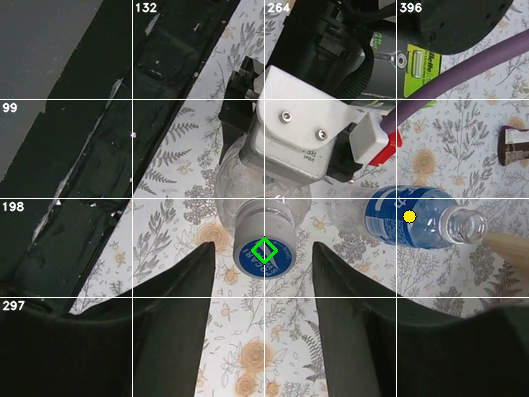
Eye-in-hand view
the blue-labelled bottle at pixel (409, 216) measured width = 2.3in
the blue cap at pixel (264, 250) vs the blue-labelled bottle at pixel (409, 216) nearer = The blue cap
